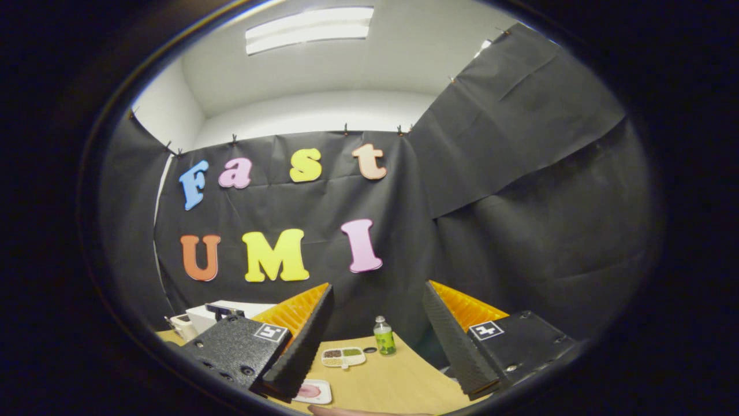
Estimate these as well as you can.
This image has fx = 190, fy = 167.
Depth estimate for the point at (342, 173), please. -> 100.9 cm
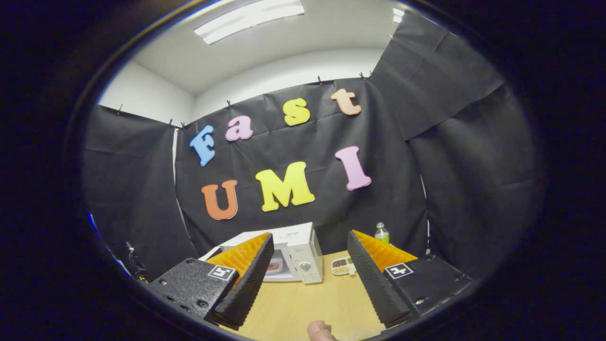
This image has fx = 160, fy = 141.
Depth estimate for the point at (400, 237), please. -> 75.3 cm
